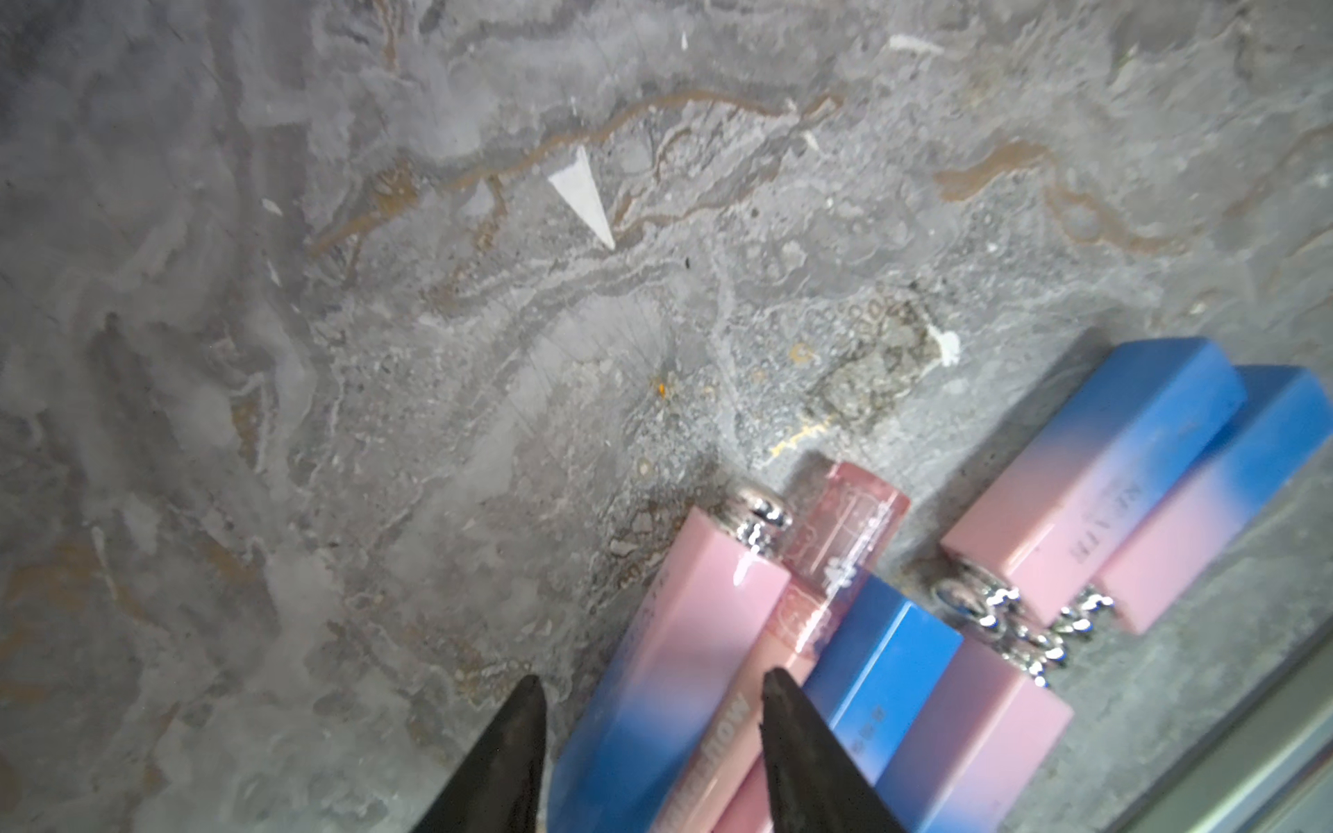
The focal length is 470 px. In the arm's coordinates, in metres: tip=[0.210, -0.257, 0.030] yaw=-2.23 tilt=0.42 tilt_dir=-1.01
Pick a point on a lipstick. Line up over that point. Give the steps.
Lipstick: pixel (844, 530)
Where the gripper would land: (654, 689)
Offset right in the picture ≈ 0.041 m
Offset up in the picture ≈ 0.029 m
Picture right, in the arm's axes = (cos(yaw), sin(yaw)) = (cos(-2.23), sin(-2.23)) = (-0.612, -0.790)
Picture up, in the arm's axes = (-sin(yaw), cos(yaw)) = (0.790, -0.612)
Move = offset right · picture right + offset up · picture up = 0.041 · (-0.612, -0.790) + 0.029 · (0.790, -0.612) = (-0.002, -0.050) m
Target = tip + move = (0.210, -0.257) + (-0.002, -0.050) = (0.208, -0.307) m
Length of the move = √((-0.002)² + (-0.050)²) = 0.050 m
Already lined up (within 0.02 m)? 0.050 ≥ 0.02, so no
